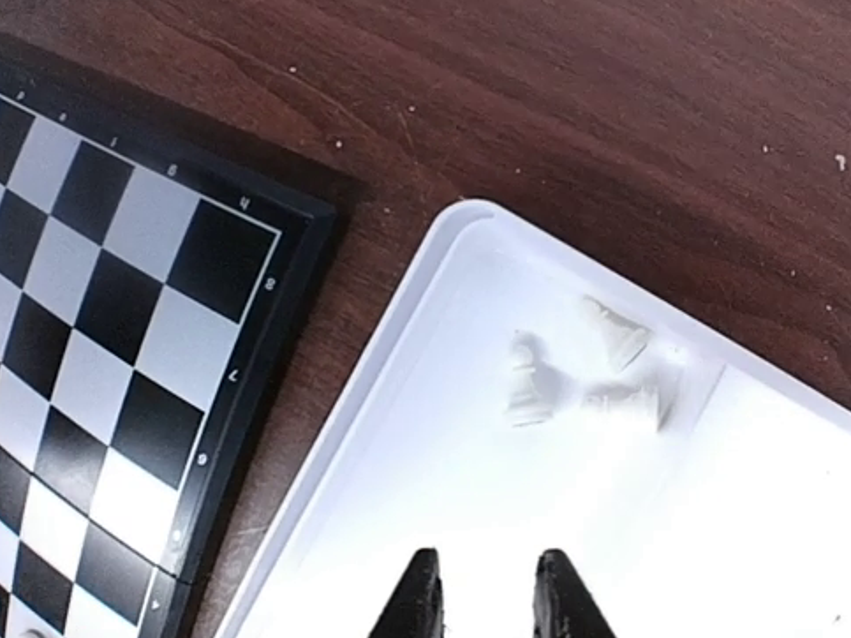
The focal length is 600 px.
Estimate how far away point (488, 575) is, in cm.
17.9
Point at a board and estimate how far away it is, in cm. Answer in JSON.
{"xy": [108, 279], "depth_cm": 18.3}
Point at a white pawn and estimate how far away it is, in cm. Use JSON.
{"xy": [624, 337], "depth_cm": 18.4}
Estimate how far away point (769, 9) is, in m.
0.200
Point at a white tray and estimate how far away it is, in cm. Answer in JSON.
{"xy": [770, 526], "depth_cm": 17.5}
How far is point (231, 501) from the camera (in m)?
0.184
